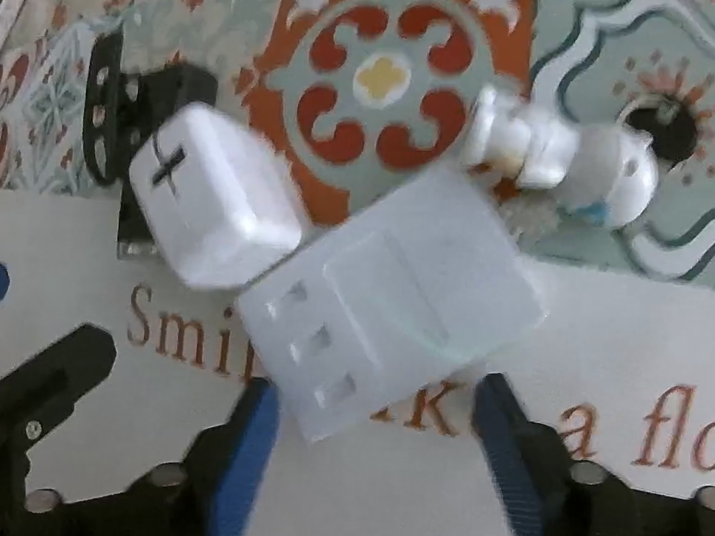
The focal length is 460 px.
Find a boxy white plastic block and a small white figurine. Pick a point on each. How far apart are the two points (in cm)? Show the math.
Boxy white plastic block: pixel (419, 286), depth ≈ 11.3 cm
Small white figurine: pixel (598, 173), depth ≈ 9.4 cm
Difference across the image ≈ 4.8 cm
Depth difference = 11.3 − 9.4 = 1.9 cm
Distance = √(difference across the image² + depth difference²) = √(4.8² + 1.9²) = 5.2 cm
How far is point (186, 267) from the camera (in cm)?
10.3
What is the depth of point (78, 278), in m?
0.175
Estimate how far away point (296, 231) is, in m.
0.123
